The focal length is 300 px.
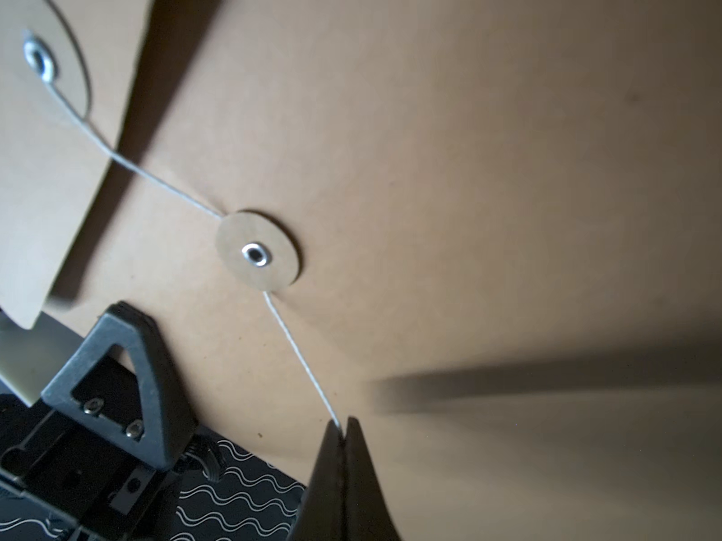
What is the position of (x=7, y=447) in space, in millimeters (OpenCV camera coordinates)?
(-150, 70, 121)

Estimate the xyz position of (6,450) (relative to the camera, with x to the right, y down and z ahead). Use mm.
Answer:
(-150, 71, 121)

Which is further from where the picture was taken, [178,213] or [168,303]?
[168,303]

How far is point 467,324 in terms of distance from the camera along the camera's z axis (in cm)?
7.6

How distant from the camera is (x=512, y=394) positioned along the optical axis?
0.290 ft

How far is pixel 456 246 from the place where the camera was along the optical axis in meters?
0.064

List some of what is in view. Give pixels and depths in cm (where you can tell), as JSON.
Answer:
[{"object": "round disc", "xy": [258, 253], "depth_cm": 7.4}, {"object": "white string", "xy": [300, 355]}]

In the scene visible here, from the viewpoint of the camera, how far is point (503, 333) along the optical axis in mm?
76

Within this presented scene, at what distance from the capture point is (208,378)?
12.3 cm

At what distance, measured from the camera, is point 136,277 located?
0.095 metres

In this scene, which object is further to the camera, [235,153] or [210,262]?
[210,262]

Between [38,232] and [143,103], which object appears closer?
[143,103]

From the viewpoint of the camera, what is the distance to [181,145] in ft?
0.206

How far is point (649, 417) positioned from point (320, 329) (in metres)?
0.091

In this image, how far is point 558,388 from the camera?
0.084 meters

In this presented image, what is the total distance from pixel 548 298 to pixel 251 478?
75.4 centimetres

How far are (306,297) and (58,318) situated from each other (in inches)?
4.72

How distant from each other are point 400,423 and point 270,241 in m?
0.076
